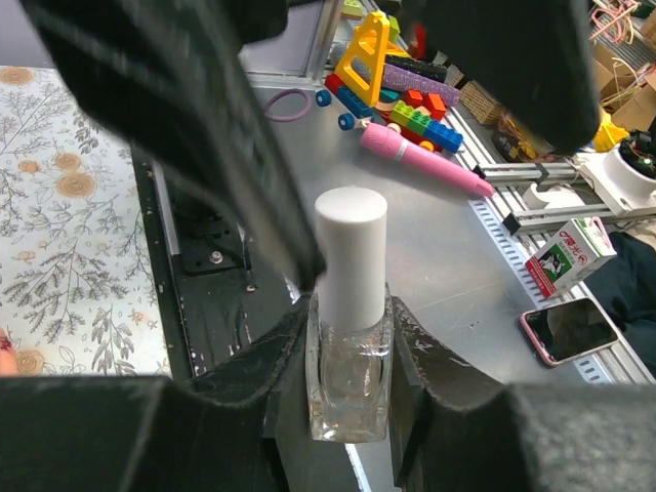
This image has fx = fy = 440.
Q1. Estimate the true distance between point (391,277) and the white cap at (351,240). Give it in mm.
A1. Roughly 492 mm in a straight line.

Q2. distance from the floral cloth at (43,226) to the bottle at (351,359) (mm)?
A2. Roughly 497 mm in a straight line.

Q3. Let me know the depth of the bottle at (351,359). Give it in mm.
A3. It's about 104 mm away.

